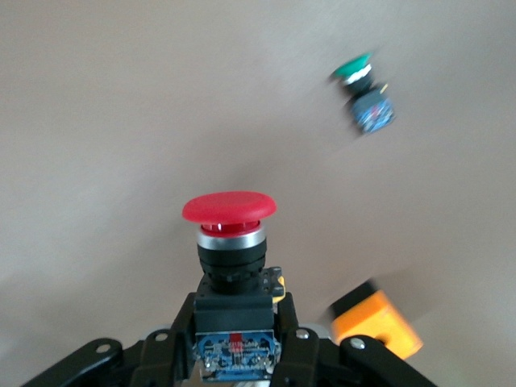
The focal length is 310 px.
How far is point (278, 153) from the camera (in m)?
0.382
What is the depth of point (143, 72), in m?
0.360
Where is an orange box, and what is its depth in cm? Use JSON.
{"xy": [375, 322], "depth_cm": 37.4}
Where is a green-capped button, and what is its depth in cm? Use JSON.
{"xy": [363, 89], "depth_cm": 33.9}
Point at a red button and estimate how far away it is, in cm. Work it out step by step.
Pixel: (229, 209)
Edges: (182, 214), (272, 214)
Size in pixels = 272 - 182 = 90 px
Physical size: about 3.6 cm
Distance from the camera = focal length * physical size / size in pixels = 310 * 3.6 / 90 = 12.4 cm
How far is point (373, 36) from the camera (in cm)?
34.1
